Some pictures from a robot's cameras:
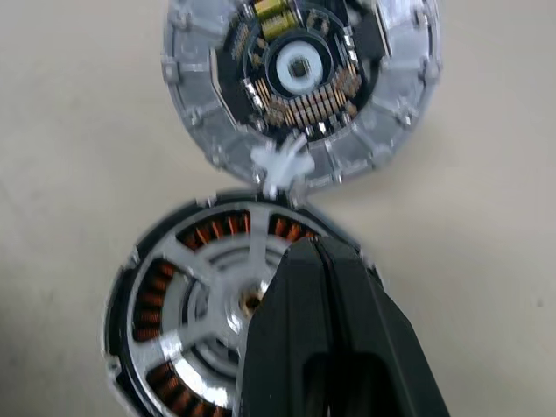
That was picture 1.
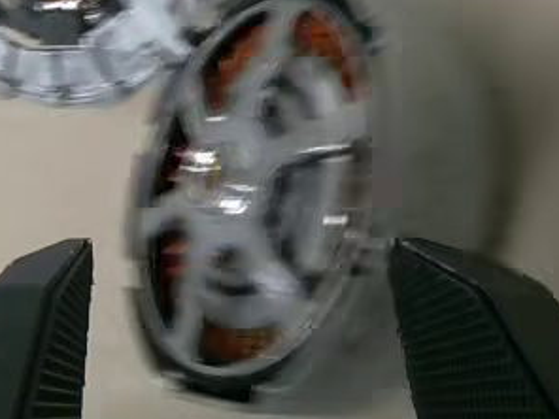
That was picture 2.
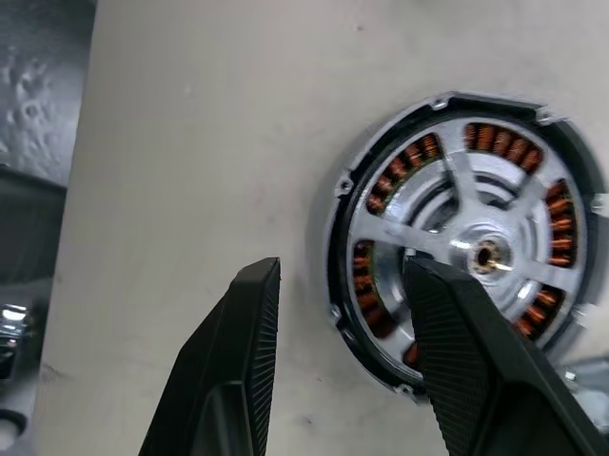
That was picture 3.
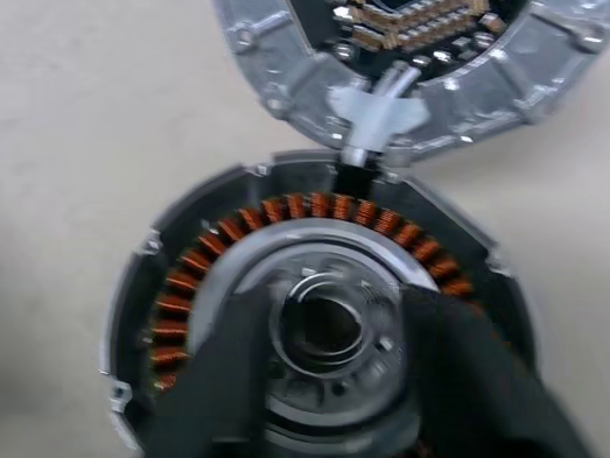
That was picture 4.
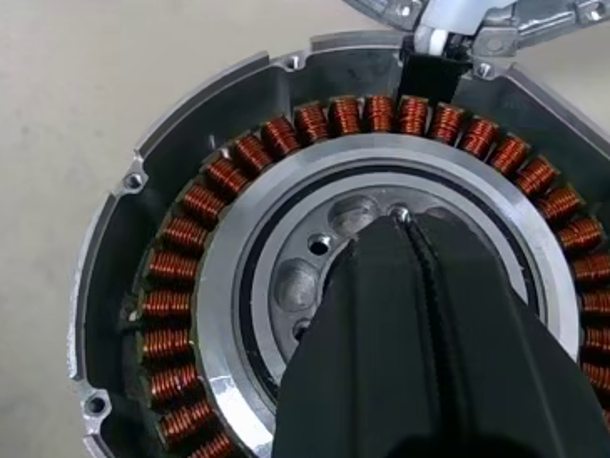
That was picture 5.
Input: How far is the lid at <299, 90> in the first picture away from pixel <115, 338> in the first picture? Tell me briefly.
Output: Roughly 105 mm in a straight line.
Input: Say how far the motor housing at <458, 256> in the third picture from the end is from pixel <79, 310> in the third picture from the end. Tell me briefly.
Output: 121 mm
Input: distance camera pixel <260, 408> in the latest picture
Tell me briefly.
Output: Somewhere near 101 mm.
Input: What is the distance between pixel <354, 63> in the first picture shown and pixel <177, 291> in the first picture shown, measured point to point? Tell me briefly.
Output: That's roughly 100 mm.
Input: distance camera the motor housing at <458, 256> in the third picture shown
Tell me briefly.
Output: The camera is 119 mm from the motor housing at <458, 256> in the third picture shown.
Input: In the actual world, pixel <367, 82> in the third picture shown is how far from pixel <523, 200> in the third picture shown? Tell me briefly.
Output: Somewhere around 66 mm.
